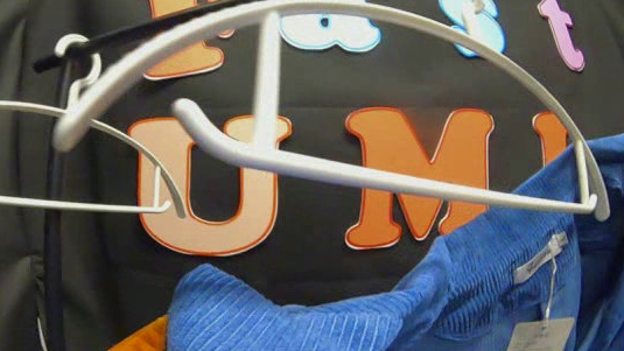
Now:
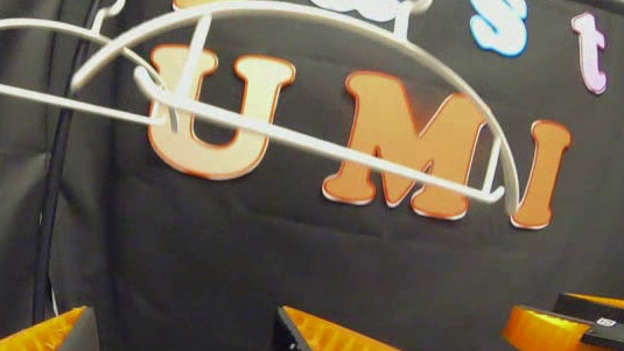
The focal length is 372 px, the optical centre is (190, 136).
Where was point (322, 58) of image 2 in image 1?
[314, 105]
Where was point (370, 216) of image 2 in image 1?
[399, 256]
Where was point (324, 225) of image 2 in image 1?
[356, 278]
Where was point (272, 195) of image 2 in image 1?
[292, 259]
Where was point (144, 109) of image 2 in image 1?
[130, 189]
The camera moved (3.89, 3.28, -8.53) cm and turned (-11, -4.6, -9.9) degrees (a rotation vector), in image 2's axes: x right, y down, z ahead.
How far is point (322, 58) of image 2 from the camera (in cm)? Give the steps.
Match in image 1: (314, 105)
Lens distortion: too large to triangulate
Depth by eye: about 73.8 cm
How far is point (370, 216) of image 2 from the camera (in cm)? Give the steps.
Match in image 1: (399, 256)
Lens distortion: too large to triangulate
Depth by eye: about 73.9 cm
